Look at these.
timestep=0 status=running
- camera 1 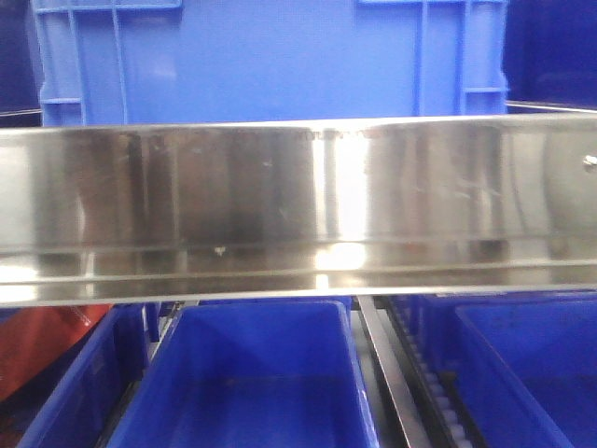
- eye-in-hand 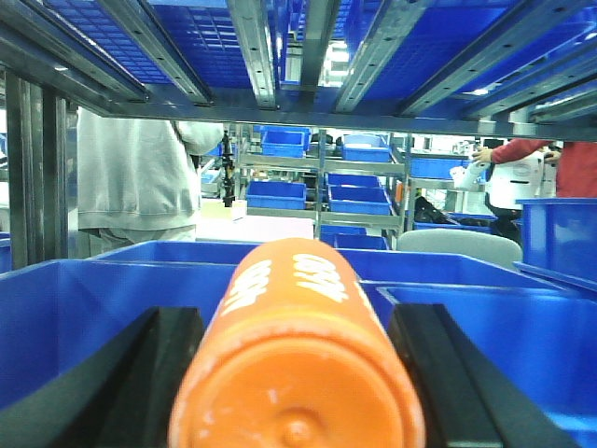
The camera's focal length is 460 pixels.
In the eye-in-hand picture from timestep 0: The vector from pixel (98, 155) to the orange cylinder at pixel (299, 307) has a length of 154.3 cm.
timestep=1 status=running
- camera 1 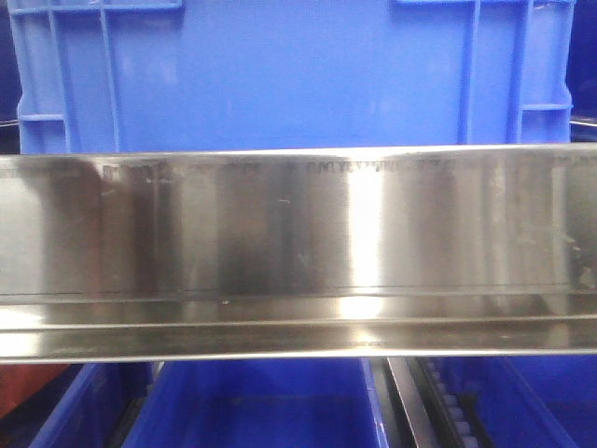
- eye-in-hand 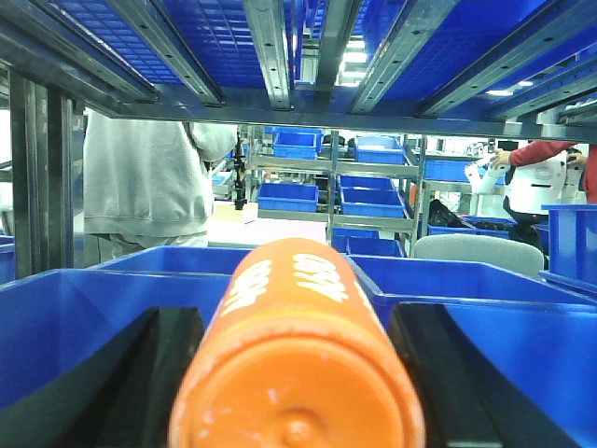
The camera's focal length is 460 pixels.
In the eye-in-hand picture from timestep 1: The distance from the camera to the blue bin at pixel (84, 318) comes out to 61.4 cm.
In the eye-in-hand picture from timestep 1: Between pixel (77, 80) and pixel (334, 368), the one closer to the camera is pixel (334, 368).
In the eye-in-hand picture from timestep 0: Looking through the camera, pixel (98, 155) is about 150.0 cm away.
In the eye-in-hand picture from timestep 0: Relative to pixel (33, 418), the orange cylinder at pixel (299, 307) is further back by 2.5 cm.
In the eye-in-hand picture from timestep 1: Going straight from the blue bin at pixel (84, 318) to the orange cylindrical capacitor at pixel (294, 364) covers 60.5 cm.
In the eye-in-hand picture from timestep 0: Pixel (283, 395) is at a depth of 8.5 cm.
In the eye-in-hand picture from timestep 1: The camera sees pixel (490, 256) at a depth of 152.1 cm.
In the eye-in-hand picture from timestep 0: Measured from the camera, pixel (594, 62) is 59.6 cm away.
